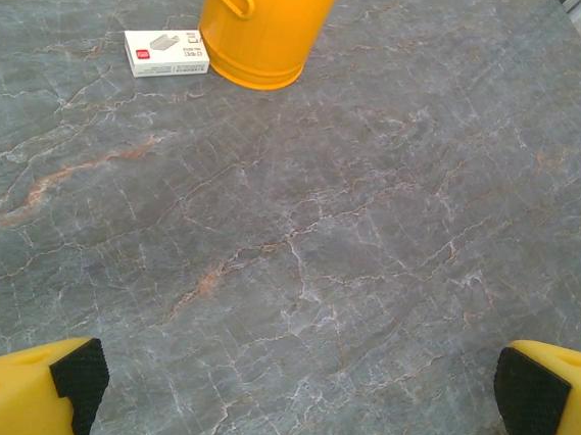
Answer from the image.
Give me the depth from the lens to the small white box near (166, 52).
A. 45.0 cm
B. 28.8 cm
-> B
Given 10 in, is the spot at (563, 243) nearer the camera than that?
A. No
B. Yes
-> A
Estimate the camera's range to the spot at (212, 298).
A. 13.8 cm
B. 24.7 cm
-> B
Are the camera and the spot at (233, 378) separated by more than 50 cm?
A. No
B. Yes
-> A
